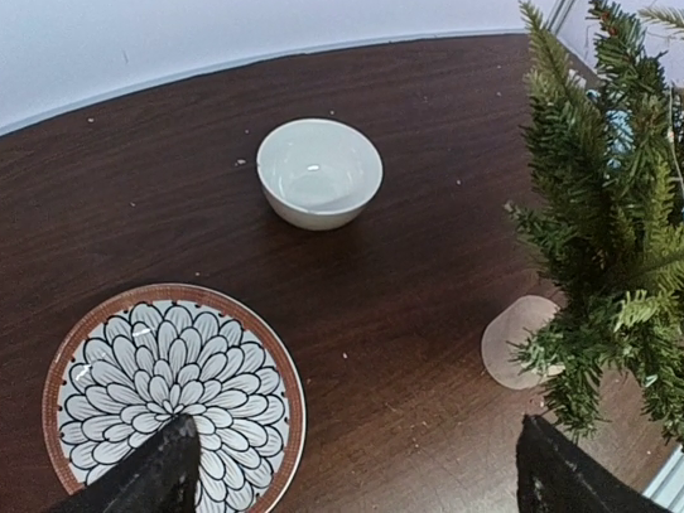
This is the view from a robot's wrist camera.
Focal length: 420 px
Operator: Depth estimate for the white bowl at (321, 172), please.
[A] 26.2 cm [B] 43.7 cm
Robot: [B]
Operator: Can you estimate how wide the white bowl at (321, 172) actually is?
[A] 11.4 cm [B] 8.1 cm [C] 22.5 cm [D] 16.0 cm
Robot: [A]
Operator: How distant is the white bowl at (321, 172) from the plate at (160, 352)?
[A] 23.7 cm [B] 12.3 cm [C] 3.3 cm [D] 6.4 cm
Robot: [A]
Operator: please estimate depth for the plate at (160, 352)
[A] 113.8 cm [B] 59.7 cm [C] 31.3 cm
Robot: [C]
